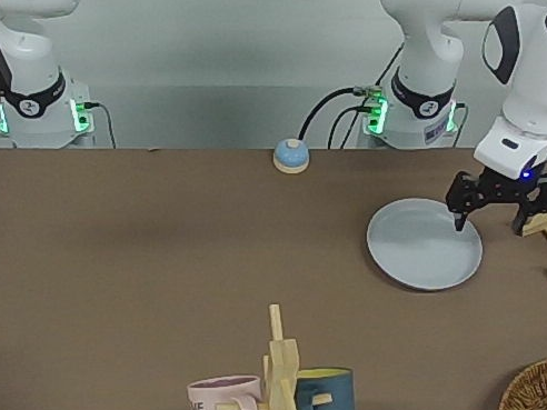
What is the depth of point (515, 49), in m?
0.858
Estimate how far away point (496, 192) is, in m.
0.985
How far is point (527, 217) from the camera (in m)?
1.034
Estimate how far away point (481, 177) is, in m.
0.992
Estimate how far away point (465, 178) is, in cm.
98.6
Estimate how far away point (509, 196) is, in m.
0.998
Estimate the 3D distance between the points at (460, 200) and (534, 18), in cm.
26.6
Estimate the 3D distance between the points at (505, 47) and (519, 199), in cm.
23.1
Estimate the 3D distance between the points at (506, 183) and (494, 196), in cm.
3.9
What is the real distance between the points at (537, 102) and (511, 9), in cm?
14.1
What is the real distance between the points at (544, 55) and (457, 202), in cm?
25.5
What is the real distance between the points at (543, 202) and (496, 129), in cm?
17.6
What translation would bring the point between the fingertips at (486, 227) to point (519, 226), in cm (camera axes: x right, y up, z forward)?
4.5, 0.0, -1.8
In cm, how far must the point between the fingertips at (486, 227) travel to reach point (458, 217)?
6.1
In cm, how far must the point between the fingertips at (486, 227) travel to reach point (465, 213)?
6.6
